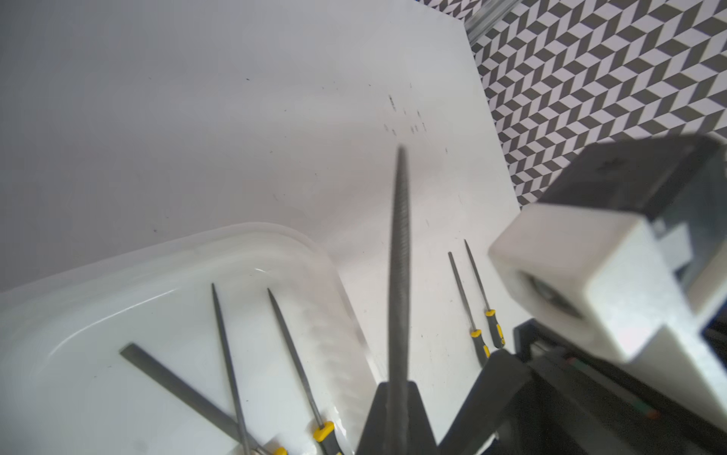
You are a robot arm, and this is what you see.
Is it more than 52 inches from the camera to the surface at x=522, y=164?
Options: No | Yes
No
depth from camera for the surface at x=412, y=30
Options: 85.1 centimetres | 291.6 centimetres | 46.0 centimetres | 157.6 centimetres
46.0 centimetres
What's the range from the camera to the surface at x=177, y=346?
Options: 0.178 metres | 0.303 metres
0.178 metres
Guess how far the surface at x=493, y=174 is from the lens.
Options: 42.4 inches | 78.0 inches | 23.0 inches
23.0 inches
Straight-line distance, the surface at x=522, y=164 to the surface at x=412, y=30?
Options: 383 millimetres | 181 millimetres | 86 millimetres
383 millimetres
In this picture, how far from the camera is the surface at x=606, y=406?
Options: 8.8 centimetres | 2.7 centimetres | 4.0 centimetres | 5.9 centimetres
8.8 centimetres
